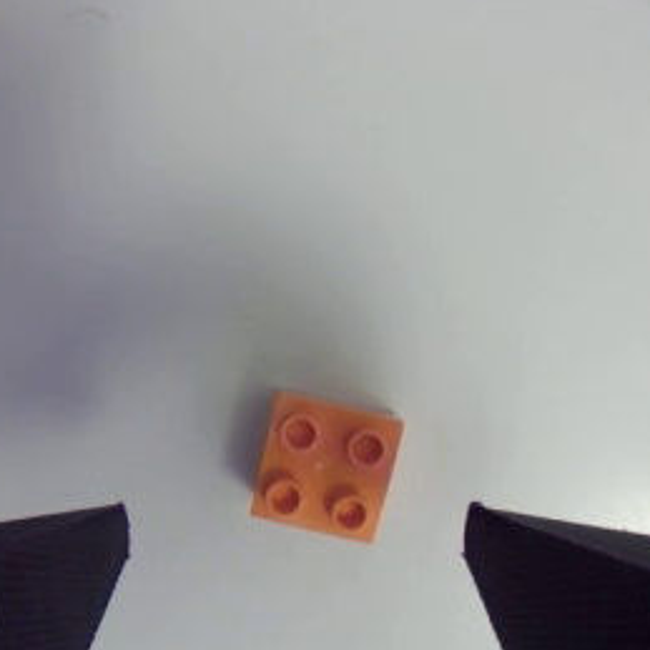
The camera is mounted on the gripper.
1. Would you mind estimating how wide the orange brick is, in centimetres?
3.3 cm.
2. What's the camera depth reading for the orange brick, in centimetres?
13.5 cm.
